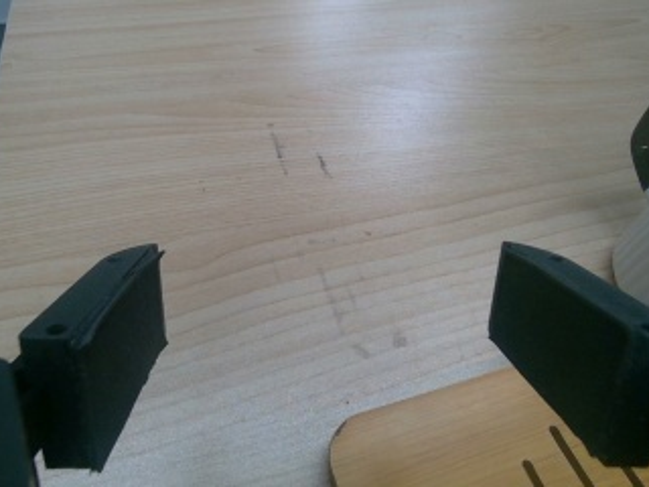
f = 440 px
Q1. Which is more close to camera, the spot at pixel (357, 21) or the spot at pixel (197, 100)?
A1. spot at pixel (197, 100)

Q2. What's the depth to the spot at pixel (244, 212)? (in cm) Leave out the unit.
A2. 20.6

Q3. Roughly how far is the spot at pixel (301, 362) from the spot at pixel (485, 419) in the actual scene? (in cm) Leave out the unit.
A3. 6.4

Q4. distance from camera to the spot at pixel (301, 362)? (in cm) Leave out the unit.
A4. 16.4

